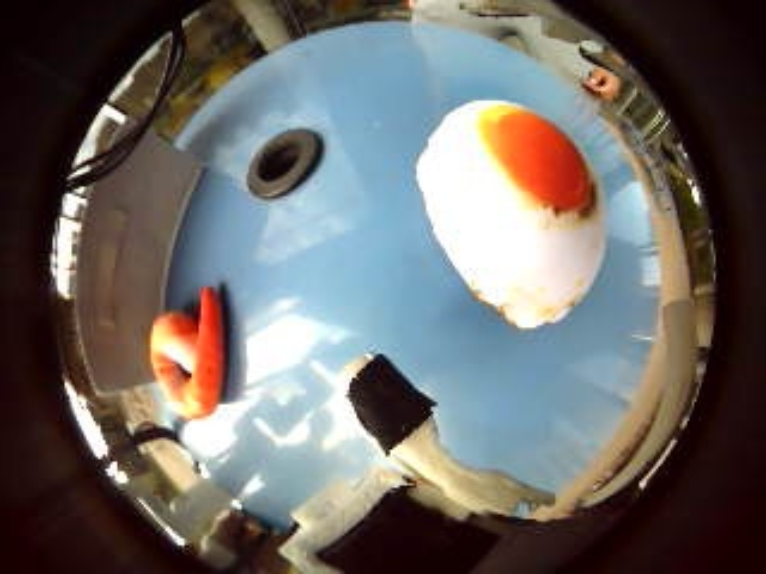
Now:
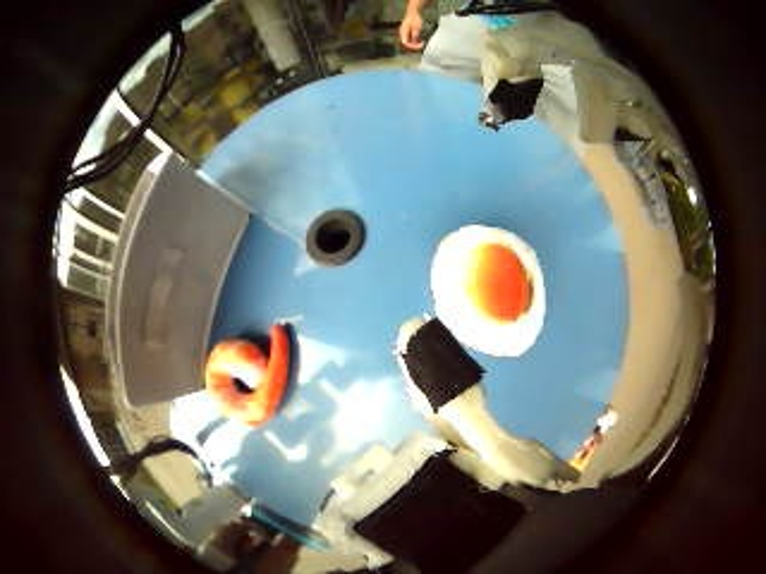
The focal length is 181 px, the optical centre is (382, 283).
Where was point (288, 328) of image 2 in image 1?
[222, 289]
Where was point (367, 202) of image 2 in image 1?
[330, 118]
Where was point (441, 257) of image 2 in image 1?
[432, 142]
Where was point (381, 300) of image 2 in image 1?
[341, 236]
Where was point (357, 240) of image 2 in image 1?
[310, 159]
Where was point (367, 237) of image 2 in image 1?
[325, 155]
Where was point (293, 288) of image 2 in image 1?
[234, 235]
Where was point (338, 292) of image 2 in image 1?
[281, 232]
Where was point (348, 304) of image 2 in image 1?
[293, 248]
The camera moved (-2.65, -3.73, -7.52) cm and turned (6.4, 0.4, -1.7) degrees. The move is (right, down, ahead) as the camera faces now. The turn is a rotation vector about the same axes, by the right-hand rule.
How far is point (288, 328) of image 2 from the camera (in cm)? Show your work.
In image 1: (222, 289)
Lens distortion: too large to triangulate
Estimated depth ≈ 19.9 cm
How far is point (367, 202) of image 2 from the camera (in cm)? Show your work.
In image 1: (330, 118)
Lens distortion: too large to triangulate
Estimated depth ≈ 21.8 cm
